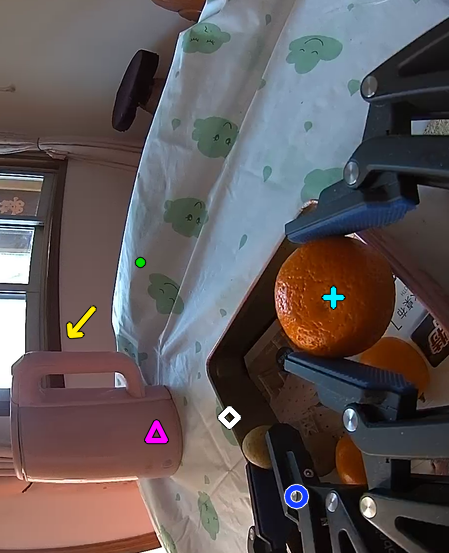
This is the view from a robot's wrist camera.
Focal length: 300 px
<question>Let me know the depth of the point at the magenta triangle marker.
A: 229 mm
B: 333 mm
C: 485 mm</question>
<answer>B: 333 mm</answer>
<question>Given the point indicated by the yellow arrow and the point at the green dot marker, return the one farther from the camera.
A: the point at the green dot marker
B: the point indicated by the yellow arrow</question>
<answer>B: the point indicated by the yellow arrow</answer>
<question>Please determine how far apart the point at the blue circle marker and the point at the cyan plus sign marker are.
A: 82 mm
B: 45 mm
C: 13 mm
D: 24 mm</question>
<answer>A: 82 mm</answer>
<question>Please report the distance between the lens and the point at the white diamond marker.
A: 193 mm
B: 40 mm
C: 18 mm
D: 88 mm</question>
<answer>A: 193 mm</answer>
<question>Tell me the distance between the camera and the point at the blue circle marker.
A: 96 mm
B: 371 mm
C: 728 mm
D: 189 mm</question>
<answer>A: 96 mm</answer>
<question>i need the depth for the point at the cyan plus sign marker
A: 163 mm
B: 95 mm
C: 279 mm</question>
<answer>B: 95 mm</answer>
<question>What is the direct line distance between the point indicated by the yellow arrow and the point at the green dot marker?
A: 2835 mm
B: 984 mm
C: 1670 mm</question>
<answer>B: 984 mm</answer>
